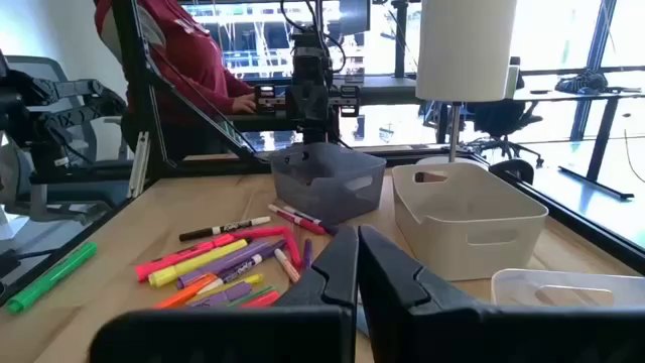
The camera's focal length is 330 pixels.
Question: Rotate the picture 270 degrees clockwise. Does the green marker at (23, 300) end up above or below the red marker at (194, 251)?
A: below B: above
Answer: A

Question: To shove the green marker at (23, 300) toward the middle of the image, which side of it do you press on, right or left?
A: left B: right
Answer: A

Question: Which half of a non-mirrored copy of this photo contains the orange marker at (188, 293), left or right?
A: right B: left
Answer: B

